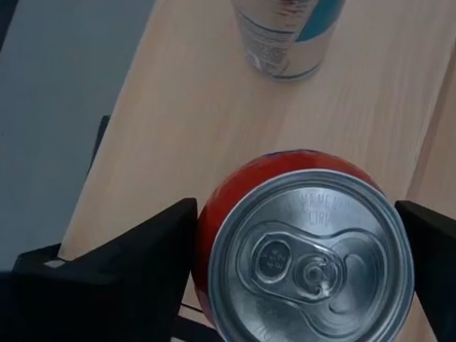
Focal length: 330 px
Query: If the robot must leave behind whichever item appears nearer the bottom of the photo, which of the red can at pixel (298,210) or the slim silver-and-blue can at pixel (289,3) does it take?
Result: The slim silver-and-blue can.
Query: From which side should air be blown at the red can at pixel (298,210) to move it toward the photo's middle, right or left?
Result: Right.
